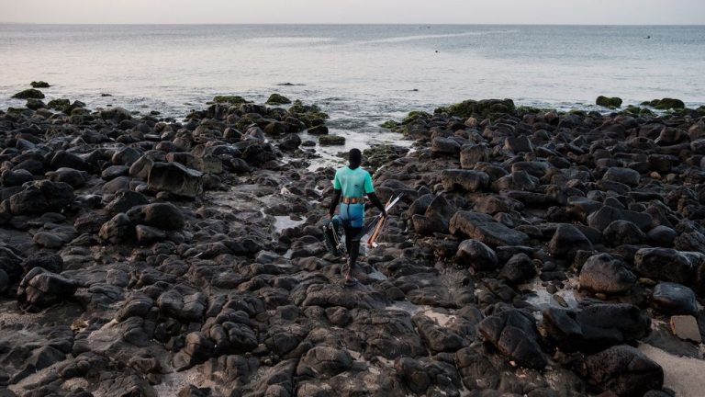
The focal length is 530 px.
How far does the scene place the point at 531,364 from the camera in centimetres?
793

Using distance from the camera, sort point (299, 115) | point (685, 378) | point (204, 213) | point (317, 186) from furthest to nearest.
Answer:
point (299, 115) > point (317, 186) > point (204, 213) > point (685, 378)

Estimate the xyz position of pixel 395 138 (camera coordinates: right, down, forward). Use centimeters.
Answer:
(216, -305, 2678)

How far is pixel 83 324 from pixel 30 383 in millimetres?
1688

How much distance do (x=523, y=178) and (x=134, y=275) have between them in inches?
449

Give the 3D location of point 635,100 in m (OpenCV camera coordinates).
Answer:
(22.64, -7.81, 42.25)

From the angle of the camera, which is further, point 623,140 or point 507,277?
point 623,140

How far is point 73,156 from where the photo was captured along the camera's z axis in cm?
1739

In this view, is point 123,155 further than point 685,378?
Yes

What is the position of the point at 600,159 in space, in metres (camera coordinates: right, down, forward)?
(9.17, -1.44, 19.52)

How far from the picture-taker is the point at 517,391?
7.54 m

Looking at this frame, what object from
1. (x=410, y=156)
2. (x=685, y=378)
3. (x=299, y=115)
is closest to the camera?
(x=685, y=378)

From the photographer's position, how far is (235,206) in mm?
15602

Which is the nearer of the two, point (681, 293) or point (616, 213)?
point (681, 293)

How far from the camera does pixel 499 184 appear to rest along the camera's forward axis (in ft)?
53.7

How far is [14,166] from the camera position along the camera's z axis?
16672mm

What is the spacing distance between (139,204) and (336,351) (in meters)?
8.12

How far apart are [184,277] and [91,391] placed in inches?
147

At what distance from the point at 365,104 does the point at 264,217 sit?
2532 cm

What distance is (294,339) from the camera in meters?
8.52

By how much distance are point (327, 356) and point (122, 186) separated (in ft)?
34.7

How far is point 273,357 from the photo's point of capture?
8117mm

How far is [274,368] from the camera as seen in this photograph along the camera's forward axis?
25.8 feet
